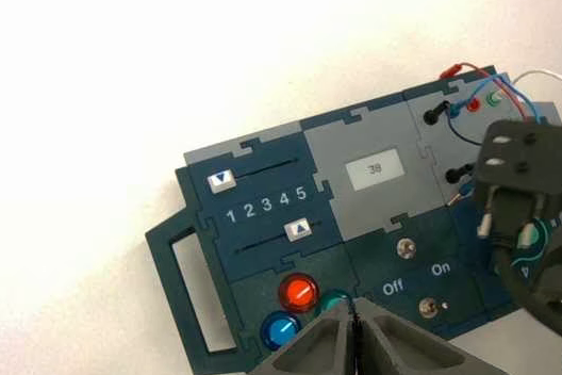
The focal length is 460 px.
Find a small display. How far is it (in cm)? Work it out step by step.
Location: (374, 170)
Endpoints: (349, 178), (400, 161)
Size in pixels = sqrt((400 - 349)^2 + (178 - 161)^2) = 54 px
Actual size ≈ 4.8 cm
Distance = focal length * actual size / size in pixels = 460 * 4.8 / 54 = 40.9 cm
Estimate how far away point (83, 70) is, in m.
0.442
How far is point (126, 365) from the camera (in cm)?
41.7
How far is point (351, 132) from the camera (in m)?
0.397
